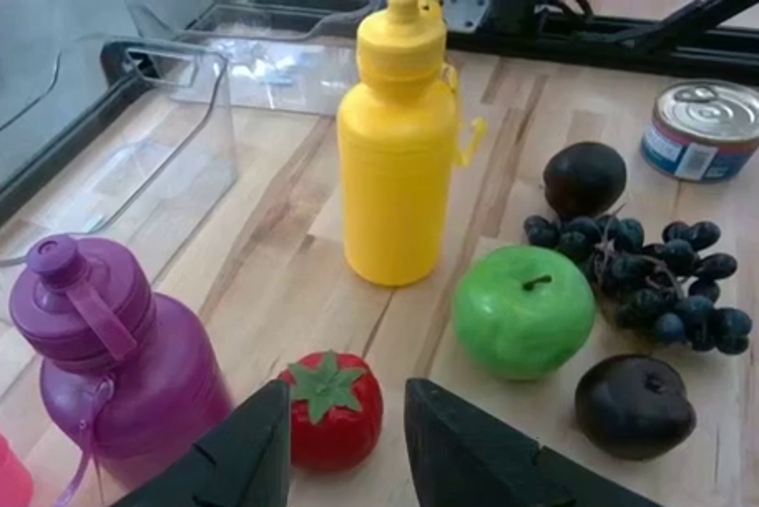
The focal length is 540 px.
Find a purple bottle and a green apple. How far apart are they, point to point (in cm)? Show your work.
Purple bottle: at (120, 356), depth ~ 18.0 cm
Green apple: at (522, 311), depth ~ 29.9 cm
Difference in the image plane ~ 18.4 cm
Depth difference = 29.9 - 18.0 = 11.9 cm
Total distance = sqrt(difference in the image plane**2 + depth difference**2) = sqrt(18.4**2 + 11.9**2) = 21.9 cm
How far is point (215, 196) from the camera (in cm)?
48.9
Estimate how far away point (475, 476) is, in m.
0.074
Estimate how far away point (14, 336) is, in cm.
41.2
